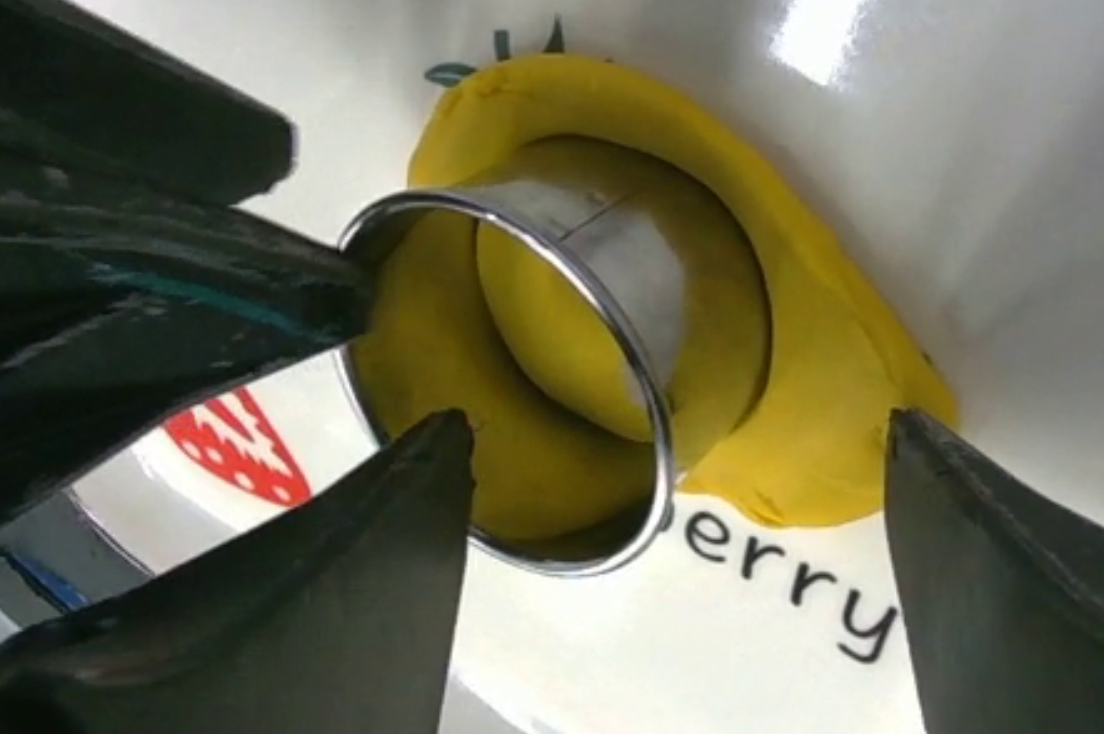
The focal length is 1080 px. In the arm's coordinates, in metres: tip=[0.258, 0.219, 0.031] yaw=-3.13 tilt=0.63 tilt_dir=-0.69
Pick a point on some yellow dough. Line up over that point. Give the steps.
Yellow dough: pixel (793, 465)
Going straight down, the gripper lands at: (680, 432)
Error right in the picture ≈ 0.008 m
Error up in the picture ≈ -0.016 m
Picture right, in the arm's axes = (cos(yaw), sin(yaw)) = (cos(-3.13), sin(-3.13)) = (-1.000, -0.012)
Picture up, in the arm's axes = (-sin(yaw), cos(yaw)) = (0.012, -1.000)
Move = error right · picture right + error up · picture up = 0.008 · (-1.000, -0.012) + (-0.016) · (0.012, -1.000) = (-0.008, 0.016) m
Target = tip + move = (0.258, 0.219) + (-0.008, 0.016) = (0.250, 0.235) m
Length of the move = √((-0.008)² + 0.016²) = 0.018 m
Lined up to begin with (within 0.02 m)? 0.018 < 0.02, so yes
